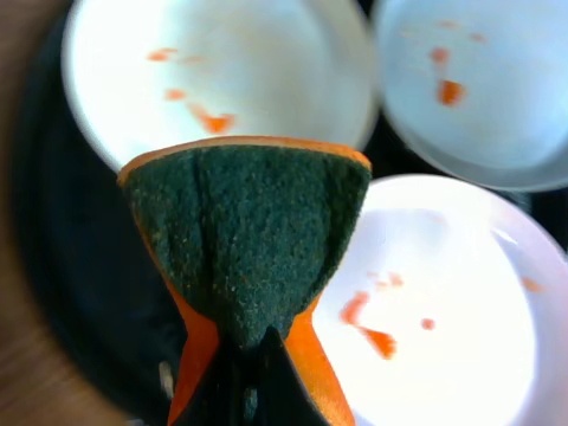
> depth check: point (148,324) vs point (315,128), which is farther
point (315,128)
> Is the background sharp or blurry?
Blurry
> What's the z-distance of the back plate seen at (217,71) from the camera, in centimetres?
24.8 cm
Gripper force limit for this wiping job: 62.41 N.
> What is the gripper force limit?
62.41 N
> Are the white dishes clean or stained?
Stained with orange marks
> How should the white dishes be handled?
Gently, by the rim
